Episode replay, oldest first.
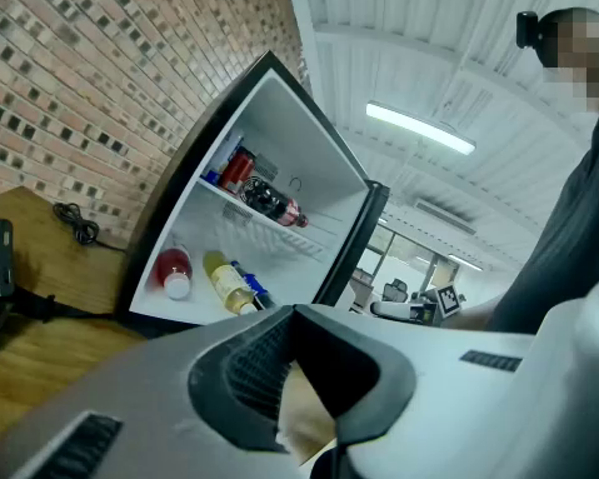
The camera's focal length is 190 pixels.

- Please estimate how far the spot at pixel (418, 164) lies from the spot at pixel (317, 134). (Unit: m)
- Around 3.050 metres.
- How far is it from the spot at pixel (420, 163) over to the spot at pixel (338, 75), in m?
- Around 1.905 metres.
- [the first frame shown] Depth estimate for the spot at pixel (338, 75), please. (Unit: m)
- Around 1.594 metres.
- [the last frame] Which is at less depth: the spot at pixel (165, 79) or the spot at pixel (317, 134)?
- The spot at pixel (317, 134).
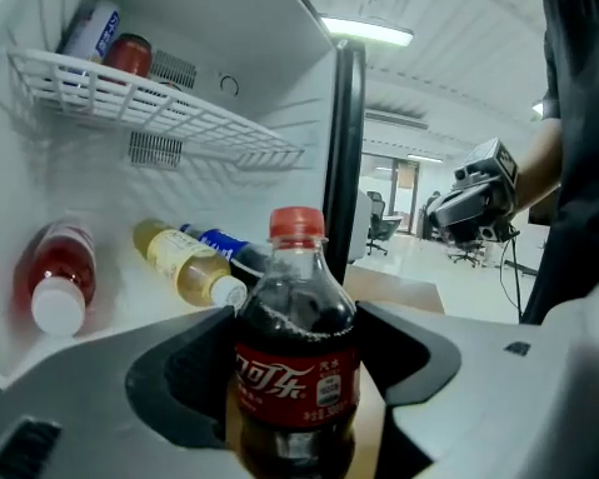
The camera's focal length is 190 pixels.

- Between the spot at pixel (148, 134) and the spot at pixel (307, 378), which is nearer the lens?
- The spot at pixel (307, 378).
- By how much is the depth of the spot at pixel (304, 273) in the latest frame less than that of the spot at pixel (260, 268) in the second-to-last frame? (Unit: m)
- 0.507 metres.
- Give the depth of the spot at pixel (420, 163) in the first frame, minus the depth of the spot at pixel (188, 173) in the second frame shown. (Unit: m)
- 2.289 metres.
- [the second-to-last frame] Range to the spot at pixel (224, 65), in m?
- Around 0.750 metres.
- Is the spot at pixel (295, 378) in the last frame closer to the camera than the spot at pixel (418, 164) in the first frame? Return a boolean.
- True
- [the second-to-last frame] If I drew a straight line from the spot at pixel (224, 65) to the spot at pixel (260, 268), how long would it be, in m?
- Around 1.122 metres.
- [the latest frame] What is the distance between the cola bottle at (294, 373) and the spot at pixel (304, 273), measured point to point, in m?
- Around 0.049 metres.
